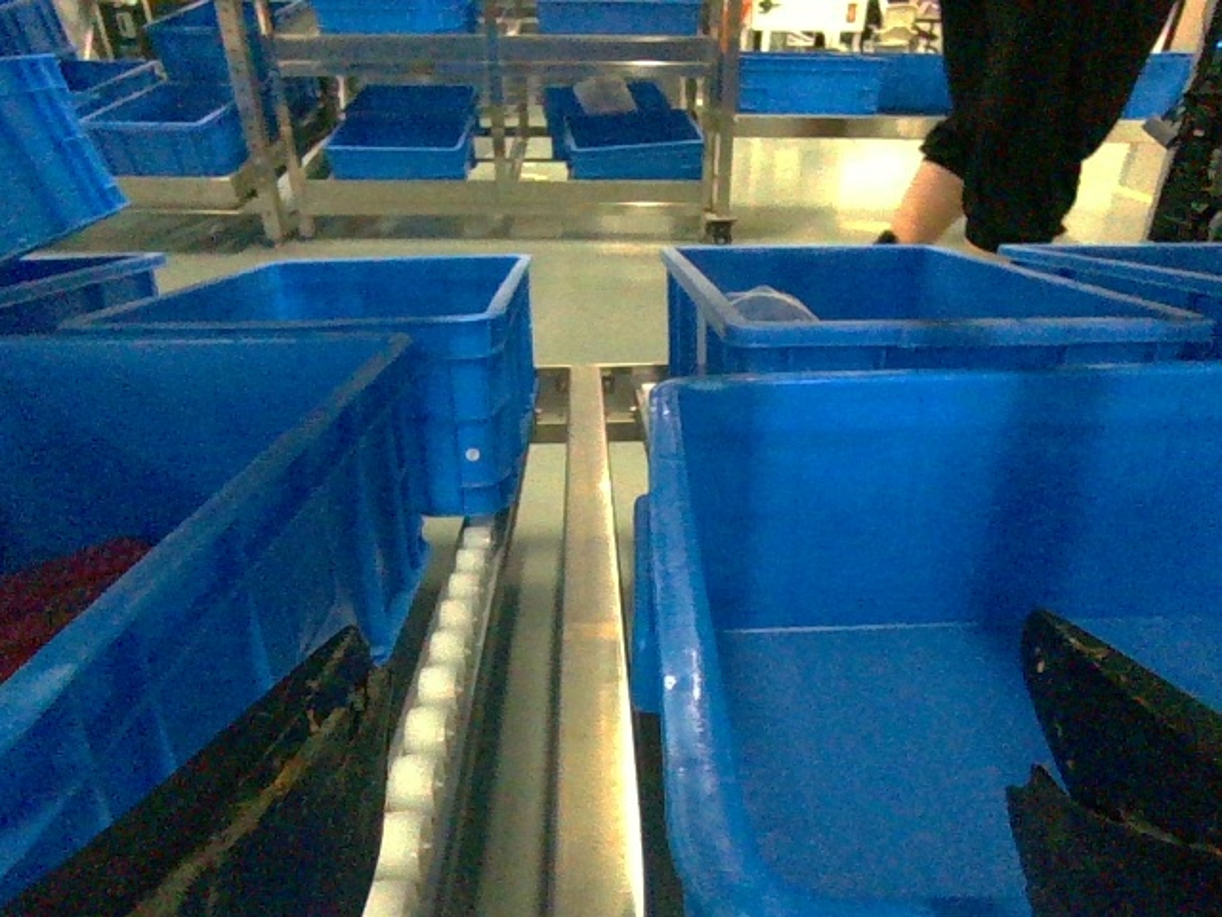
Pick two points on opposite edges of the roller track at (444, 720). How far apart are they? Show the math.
Actual size ≈ 3.6 cm
Opposite edges: (403, 712), (469, 725)
Apparent size = √((469 - 403)² + (725 - 712)²) = 67 px
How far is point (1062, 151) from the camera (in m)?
1.374
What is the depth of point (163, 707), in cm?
22.7
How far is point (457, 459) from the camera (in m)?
0.595
